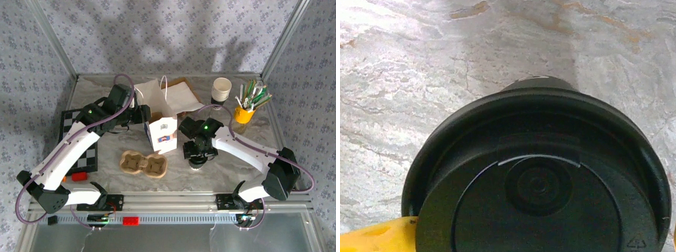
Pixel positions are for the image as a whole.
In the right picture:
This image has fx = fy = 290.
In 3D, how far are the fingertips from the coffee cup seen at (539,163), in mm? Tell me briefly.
The coffee cup seen at (539,163) is located 29 mm from the end effector's fingertips.
